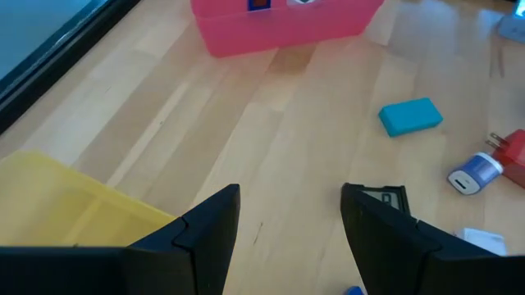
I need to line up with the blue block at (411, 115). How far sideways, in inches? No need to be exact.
right by 6 inches
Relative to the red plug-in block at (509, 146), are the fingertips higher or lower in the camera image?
lower
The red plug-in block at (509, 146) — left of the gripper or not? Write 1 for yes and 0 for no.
0
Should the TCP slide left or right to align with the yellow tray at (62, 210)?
left
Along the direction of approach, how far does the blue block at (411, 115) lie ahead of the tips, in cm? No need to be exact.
21 centimetres
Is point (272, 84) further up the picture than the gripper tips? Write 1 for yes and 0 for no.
1
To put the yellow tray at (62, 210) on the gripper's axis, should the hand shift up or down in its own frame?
down
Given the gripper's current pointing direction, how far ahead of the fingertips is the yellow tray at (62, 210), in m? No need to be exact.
0.13 metres
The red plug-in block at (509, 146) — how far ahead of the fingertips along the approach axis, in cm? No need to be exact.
17 centimetres
